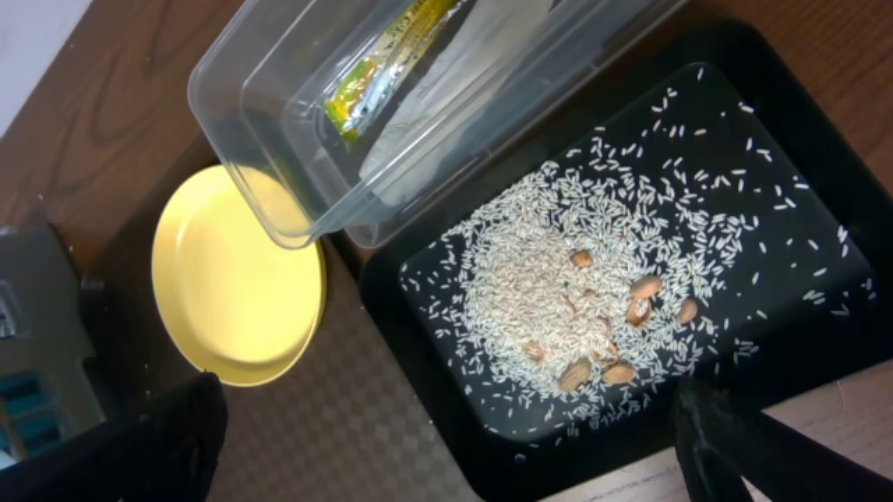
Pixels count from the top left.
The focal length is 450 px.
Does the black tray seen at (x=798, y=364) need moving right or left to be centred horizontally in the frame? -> left
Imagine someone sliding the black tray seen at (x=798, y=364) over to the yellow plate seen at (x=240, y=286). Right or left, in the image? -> left
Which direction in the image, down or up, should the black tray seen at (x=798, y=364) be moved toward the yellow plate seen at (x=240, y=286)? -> up
